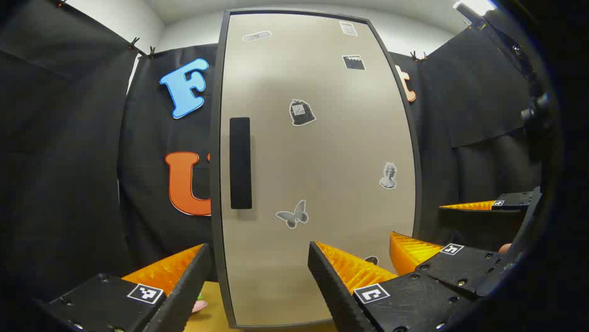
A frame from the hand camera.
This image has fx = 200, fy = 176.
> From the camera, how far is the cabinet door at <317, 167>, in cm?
It's 28.8 centimeters away.
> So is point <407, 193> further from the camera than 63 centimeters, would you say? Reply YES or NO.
NO
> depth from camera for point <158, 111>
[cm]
The camera is 69.7 centimeters from point <158, 111>.
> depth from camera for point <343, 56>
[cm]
I'd estimate 31.9 centimeters.
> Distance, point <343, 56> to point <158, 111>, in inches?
Around 30.9 inches.
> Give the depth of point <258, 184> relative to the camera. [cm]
It's roughly 27.2 centimeters from the lens.
